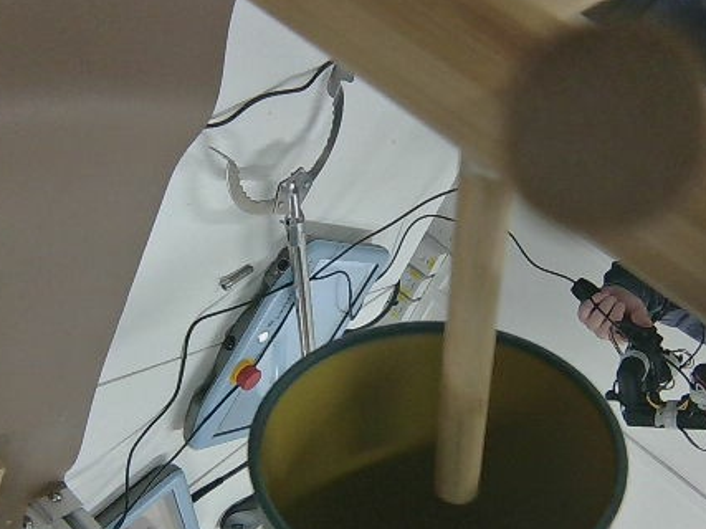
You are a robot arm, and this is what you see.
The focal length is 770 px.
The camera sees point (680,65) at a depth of 100 mm.
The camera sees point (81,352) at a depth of 494 mm.
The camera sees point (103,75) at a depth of 376 mm.
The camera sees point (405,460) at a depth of 197 mm.
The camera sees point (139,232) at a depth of 468 mm.
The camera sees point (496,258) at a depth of 133 mm.
